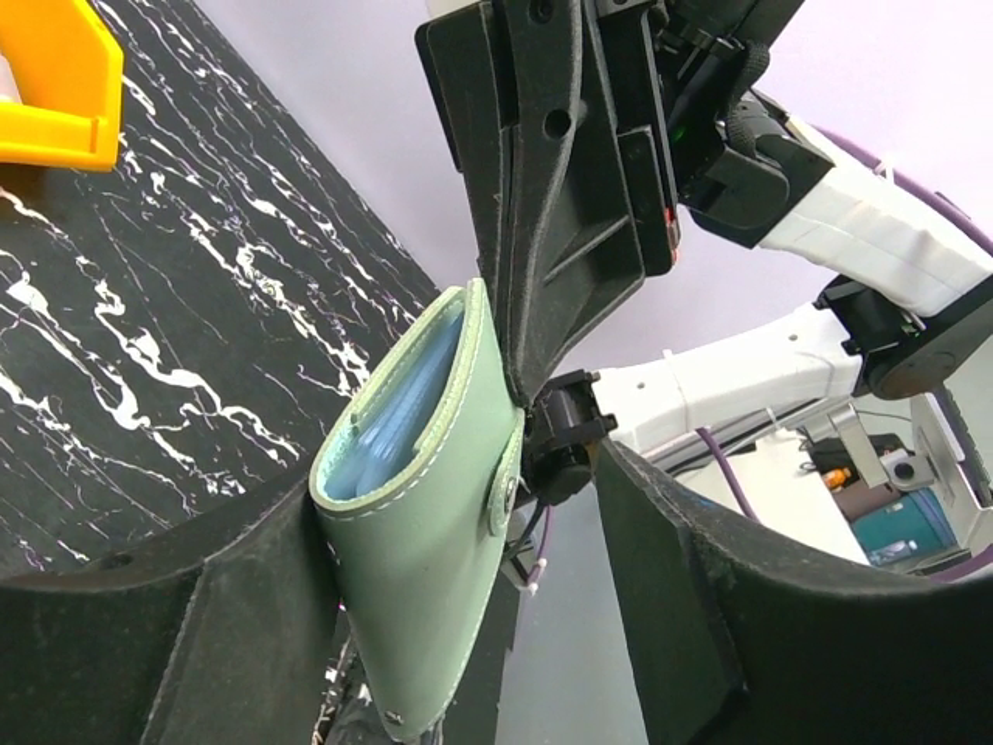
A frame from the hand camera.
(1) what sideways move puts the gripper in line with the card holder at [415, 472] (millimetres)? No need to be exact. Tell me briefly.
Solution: Around 11mm to the left.
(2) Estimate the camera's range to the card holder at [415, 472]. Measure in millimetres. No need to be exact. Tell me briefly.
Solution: 111mm.
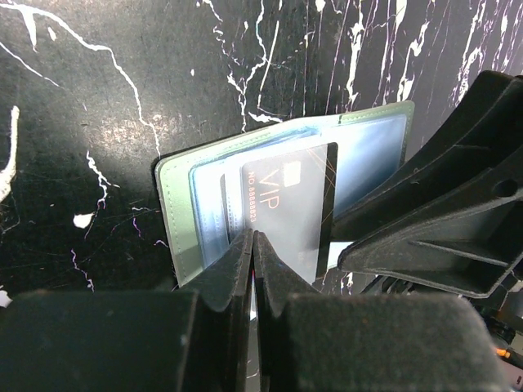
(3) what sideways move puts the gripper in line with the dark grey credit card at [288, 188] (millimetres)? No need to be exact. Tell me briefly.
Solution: Around 17mm to the right.
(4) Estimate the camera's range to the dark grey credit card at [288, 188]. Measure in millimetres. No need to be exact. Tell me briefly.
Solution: 152mm.
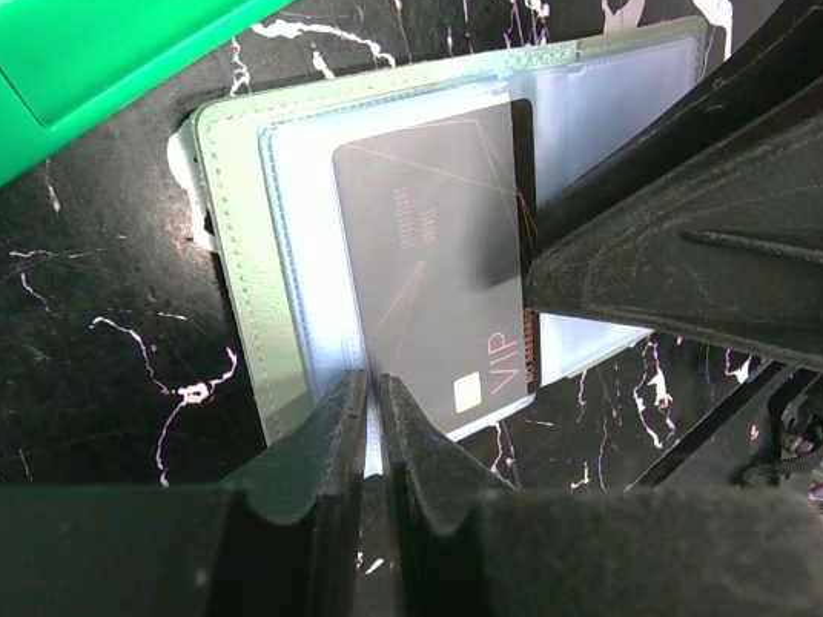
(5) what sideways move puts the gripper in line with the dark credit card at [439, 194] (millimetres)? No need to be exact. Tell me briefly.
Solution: Around 16mm to the right.
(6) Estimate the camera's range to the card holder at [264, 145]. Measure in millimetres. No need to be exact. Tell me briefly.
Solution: 121mm.
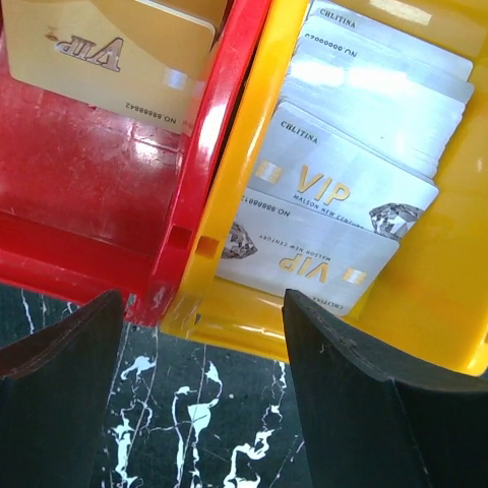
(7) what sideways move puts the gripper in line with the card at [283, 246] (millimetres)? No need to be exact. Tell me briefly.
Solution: Around 40mm to the right.
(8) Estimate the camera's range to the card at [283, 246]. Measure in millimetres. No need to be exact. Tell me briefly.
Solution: 198mm.
